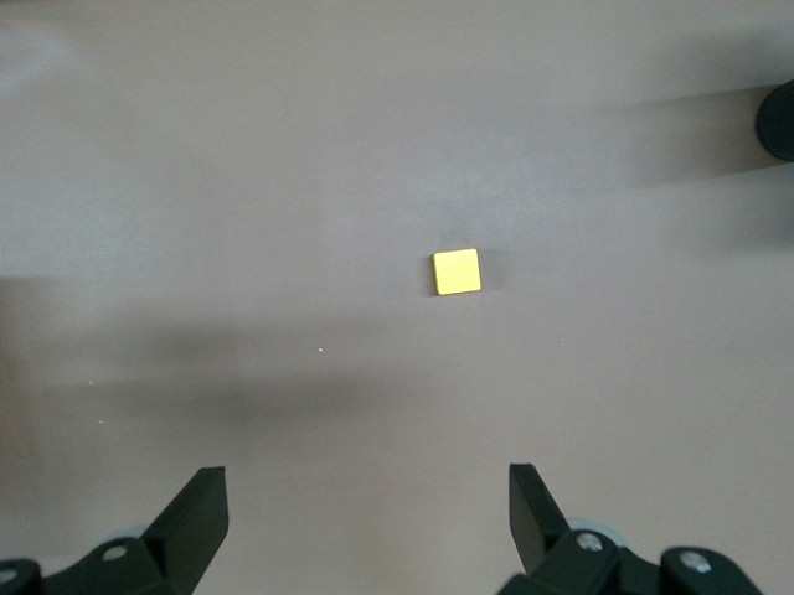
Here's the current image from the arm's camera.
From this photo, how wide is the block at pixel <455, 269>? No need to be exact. Looks like 57 millimetres.
